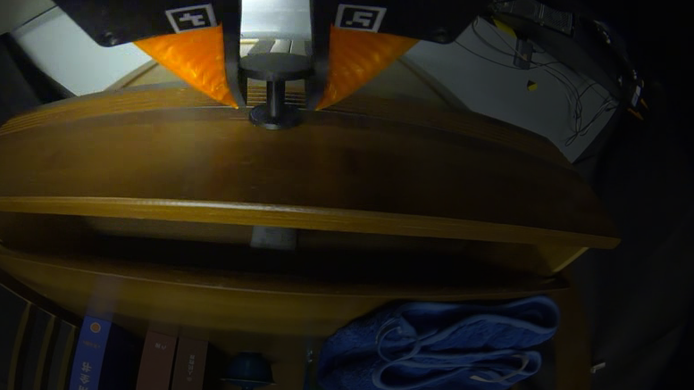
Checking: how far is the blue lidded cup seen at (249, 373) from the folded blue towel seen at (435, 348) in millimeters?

247

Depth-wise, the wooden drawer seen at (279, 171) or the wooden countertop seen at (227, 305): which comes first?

wooden drawer

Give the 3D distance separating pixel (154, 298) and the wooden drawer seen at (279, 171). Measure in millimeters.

141

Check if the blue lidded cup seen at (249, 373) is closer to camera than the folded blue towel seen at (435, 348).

no

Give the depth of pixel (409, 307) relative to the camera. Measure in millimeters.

163

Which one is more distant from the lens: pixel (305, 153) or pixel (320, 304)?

pixel (320, 304)

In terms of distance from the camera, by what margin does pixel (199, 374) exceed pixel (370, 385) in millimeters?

69

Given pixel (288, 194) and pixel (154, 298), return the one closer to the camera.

pixel (288, 194)

